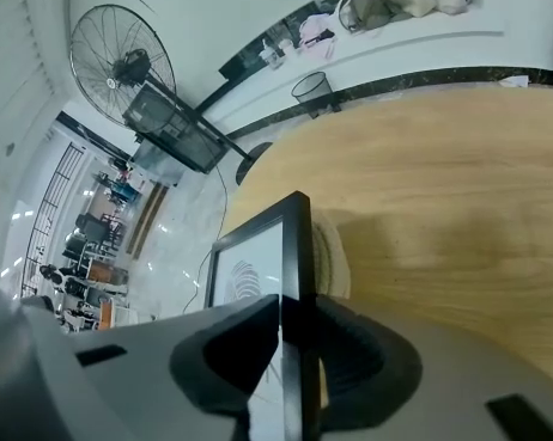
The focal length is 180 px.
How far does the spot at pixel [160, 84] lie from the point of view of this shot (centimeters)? 76.6
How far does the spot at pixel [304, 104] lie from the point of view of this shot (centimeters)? 99.1
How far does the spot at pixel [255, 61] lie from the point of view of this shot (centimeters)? 110.9
